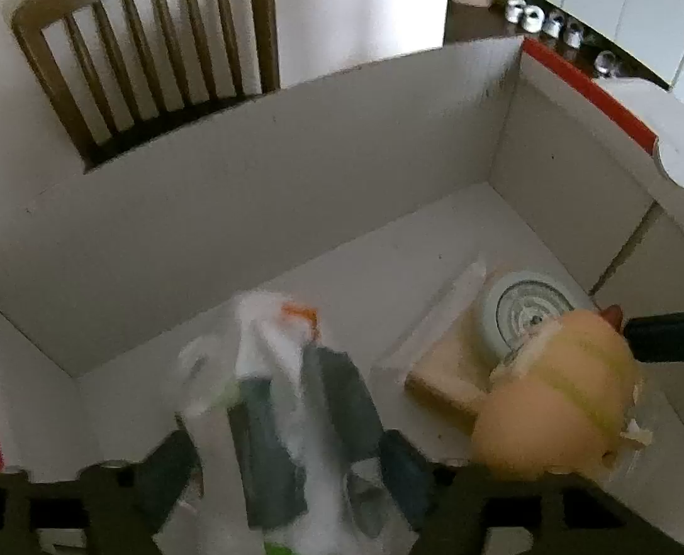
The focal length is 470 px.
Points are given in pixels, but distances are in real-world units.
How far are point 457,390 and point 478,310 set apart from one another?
1.35 inches

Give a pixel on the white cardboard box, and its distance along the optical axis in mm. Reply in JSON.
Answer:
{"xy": [229, 173], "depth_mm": 172}

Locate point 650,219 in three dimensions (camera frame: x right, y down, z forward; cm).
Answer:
(14.4, -3.0, 18.3)

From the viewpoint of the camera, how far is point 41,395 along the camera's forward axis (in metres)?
0.147

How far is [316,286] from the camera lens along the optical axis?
0.241 meters

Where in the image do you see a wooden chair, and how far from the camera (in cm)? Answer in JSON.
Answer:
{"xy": [160, 35], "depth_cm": 73.5}

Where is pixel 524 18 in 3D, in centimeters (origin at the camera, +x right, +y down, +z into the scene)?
(92.7, -128.6, 194.7)

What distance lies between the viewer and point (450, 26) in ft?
6.409

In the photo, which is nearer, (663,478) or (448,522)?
(448,522)

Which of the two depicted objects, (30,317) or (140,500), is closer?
(140,500)

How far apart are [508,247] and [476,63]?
4.19 inches

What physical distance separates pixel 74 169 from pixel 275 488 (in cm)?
95.7

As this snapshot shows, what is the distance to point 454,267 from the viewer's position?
0.820 feet

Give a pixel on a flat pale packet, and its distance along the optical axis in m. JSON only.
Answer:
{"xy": [443, 374], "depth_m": 0.190}

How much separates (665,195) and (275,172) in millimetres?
170

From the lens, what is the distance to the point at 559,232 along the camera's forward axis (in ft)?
0.806

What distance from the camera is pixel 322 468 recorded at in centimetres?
11.6

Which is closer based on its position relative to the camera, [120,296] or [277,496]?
[277,496]

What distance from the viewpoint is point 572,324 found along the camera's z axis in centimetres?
14.2

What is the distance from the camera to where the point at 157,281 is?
0.190m

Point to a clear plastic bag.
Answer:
(279, 412)
